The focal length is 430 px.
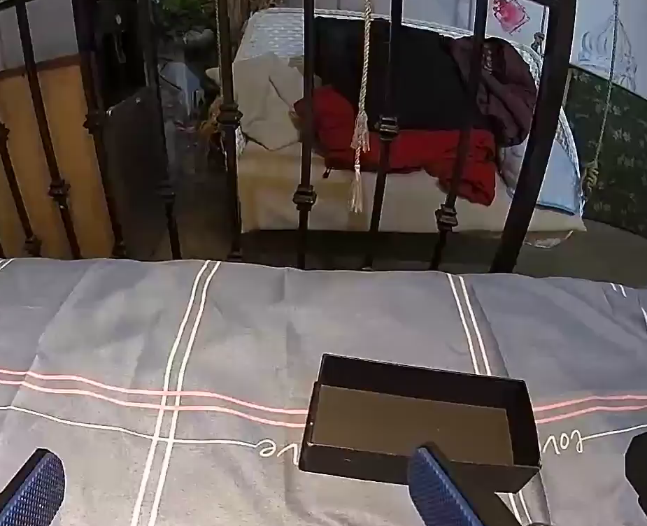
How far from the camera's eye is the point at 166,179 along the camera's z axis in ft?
2.191

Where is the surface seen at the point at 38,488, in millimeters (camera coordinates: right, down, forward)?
(-68, 55, 77)

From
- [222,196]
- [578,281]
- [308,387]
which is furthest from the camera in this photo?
[222,196]

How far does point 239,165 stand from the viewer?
3.826ft

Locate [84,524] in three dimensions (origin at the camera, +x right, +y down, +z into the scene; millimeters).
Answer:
(-170, 192, 236)

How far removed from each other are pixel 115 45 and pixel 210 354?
3.478 feet

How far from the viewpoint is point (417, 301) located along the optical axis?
494mm

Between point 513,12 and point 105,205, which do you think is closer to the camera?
point 105,205

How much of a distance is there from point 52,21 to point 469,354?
2.623ft

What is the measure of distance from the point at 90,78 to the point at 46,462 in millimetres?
658

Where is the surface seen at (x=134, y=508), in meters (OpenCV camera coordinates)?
(-0.136, 0.183, 0.258)

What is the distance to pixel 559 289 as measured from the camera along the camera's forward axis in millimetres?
535

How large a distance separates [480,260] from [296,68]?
901 millimetres

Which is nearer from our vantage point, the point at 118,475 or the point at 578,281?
the point at 118,475

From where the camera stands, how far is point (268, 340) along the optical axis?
0.418 meters

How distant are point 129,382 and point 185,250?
1105 mm

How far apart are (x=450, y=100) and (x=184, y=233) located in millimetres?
1017

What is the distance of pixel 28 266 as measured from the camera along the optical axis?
489mm

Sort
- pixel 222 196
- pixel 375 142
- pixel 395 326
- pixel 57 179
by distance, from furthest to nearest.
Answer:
pixel 222 196, pixel 375 142, pixel 57 179, pixel 395 326

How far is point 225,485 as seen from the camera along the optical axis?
0.292 meters

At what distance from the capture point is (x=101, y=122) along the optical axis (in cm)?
60.8

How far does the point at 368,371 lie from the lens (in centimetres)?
37.9

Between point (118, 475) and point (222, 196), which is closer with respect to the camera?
point (118, 475)
